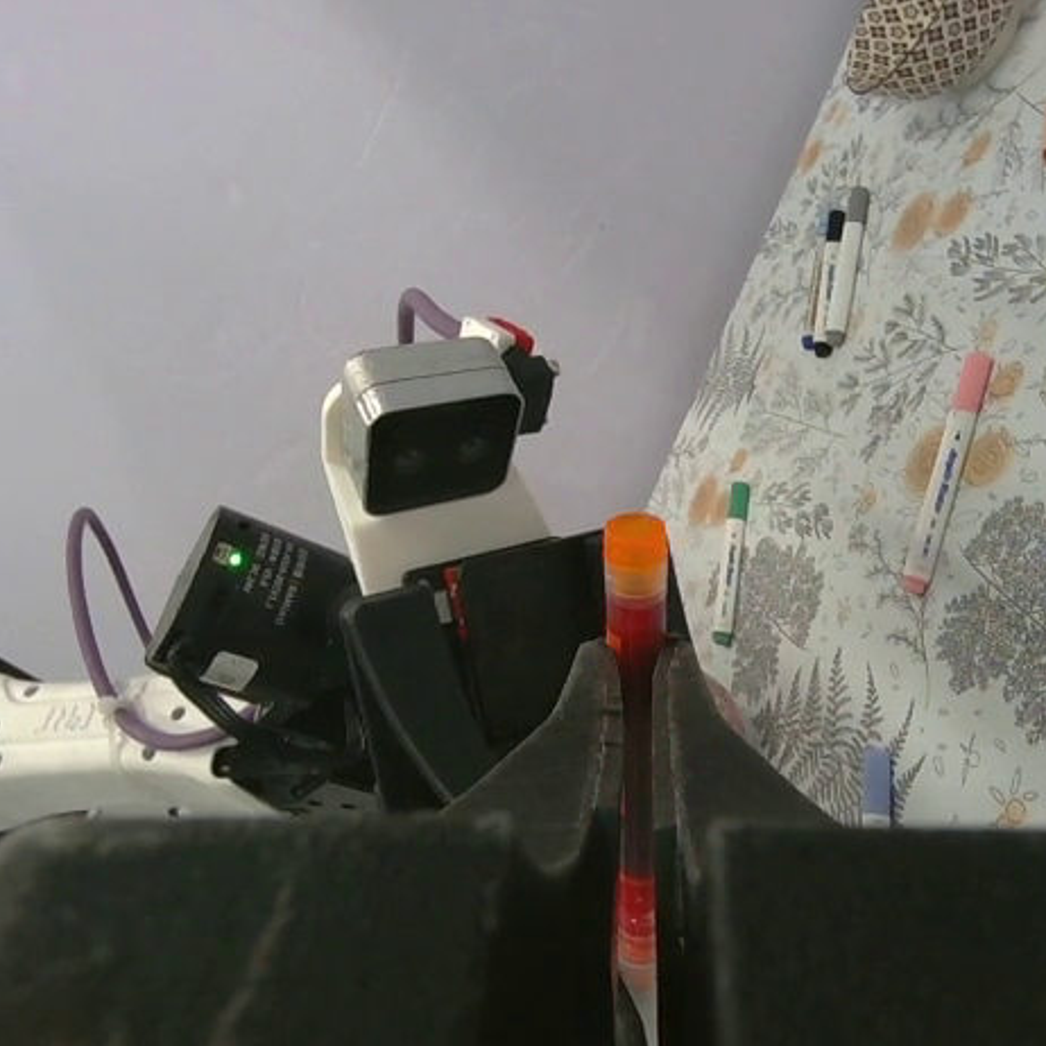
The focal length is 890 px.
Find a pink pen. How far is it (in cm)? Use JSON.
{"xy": [940, 492], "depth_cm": 43.1}
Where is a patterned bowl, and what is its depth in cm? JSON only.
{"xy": [920, 46], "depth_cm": 48.7}
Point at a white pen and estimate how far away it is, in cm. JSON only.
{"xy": [841, 306], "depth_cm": 58.9}
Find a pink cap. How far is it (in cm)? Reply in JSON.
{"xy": [976, 374], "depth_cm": 43.6}
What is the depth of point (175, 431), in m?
0.751
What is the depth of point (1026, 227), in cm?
44.6
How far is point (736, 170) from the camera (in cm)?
78.2
